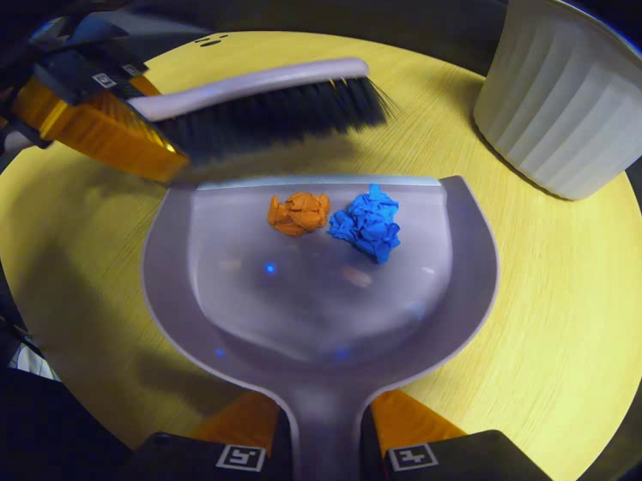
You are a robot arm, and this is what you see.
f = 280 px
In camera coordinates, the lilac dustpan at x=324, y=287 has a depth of 162 millimeters.
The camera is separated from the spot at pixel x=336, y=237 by 173 millimeters.
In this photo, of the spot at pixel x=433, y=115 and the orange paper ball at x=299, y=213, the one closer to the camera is the orange paper ball at x=299, y=213.
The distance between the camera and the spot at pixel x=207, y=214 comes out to 183 millimeters.
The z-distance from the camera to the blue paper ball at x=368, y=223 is 169 millimeters.
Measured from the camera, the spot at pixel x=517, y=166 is 208 millimeters away.
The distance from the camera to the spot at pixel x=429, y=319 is 149 millimeters.
